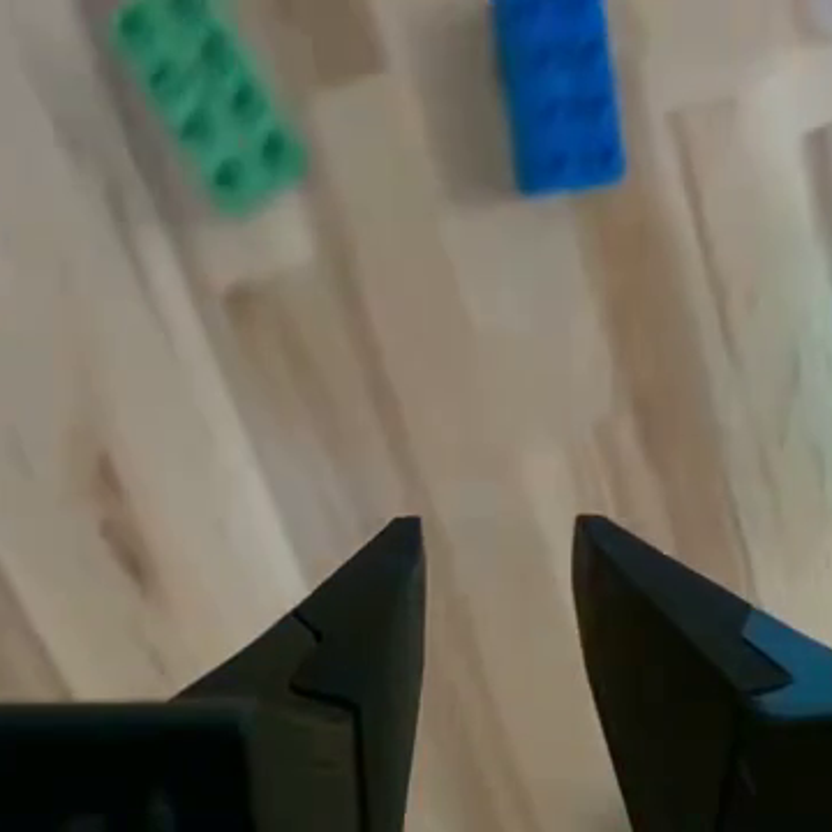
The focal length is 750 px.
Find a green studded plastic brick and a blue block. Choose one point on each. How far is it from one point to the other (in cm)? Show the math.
Green studded plastic brick: at (179, 45), depth ~ 21.9 cm
Blue block: at (553, 45), depth ~ 23.4 cm
Offset across the image ~ 11.3 cm
Depth offset = 23.4 - 21.9 = 1.5 cm
Straight-line distance = sqrt(offset across the image**2 + depth offset**2) = sqrt(11.3**2 + 1.5**2) = 11.4 cm
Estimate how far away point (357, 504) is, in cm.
26.7
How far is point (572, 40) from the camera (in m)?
0.234
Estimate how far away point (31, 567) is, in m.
0.251
